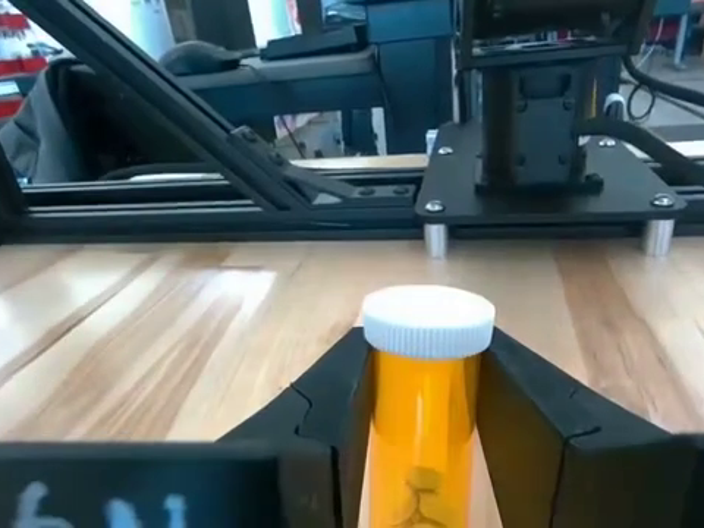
distance from camera to the upright orange bottle at [426, 404]? [mm]

92 mm

What distance separates point [273, 81] from the camera? [mm]

794 mm

Would you say point [641, 277] sits under 300 mm away from the camera? Answer yes or no.

Yes

Does the camera see point [489, 277] at a greater distance than point [289, 361]? Answer yes or no.

Yes

Give the depth of point [497, 162] relative to the camera. [mm]

262 mm

I'd like the distance from the camera to point [478, 245]. [mm]

279 mm

distance camera point [640, 220]
[mm]

229 mm

